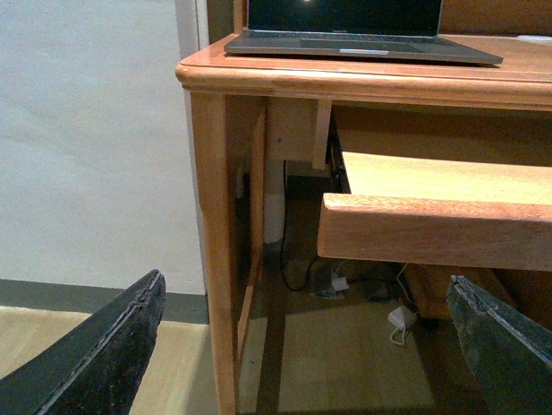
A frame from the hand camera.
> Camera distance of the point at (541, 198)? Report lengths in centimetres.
approximately 30.3 centimetres
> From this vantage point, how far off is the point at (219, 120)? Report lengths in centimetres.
approximately 36.7 centimetres
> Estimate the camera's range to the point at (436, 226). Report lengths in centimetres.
approximately 24.9 centimetres
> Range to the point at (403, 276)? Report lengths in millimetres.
approximately 1118 millimetres
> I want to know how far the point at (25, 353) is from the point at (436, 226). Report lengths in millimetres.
approximately 1028 millimetres
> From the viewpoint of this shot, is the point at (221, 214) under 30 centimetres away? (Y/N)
N
